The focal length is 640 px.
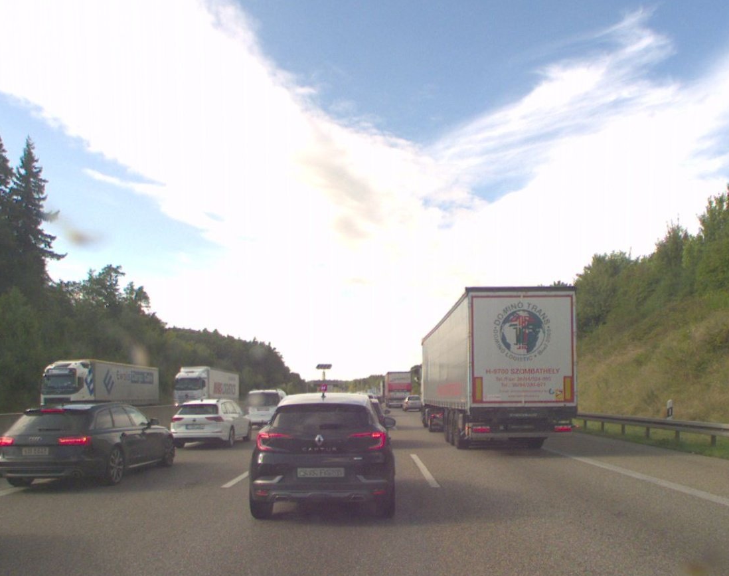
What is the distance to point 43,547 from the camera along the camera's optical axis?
6.26 meters

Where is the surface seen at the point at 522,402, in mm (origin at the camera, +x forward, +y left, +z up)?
(14723, -3676, -2660)

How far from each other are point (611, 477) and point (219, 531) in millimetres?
7421

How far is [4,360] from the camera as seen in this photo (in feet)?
171

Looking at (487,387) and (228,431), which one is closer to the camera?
(487,387)

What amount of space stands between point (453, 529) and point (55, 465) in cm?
667

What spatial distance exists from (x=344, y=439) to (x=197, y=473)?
20.5ft

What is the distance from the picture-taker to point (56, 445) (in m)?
10.2

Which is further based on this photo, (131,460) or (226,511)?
(131,460)

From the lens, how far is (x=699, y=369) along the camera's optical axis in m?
28.3

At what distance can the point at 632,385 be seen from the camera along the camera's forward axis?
34.0 meters

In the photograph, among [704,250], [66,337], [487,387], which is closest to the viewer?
[487,387]

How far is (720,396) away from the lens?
23592mm

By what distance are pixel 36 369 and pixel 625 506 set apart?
5812 cm

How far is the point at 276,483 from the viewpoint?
7.17 meters

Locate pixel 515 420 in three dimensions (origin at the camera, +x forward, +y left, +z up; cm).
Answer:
(1683, -403, -353)

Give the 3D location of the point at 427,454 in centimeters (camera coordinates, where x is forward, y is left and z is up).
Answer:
(1604, -160, -422)

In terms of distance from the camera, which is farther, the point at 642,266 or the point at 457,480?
the point at 642,266

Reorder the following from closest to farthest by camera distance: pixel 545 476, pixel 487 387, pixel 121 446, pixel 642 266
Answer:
pixel 121 446 < pixel 545 476 < pixel 487 387 < pixel 642 266

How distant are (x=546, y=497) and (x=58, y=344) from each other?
7367 centimetres

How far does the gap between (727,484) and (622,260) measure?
6505cm

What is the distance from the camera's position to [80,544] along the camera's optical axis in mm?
6296

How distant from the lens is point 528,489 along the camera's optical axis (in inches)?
382
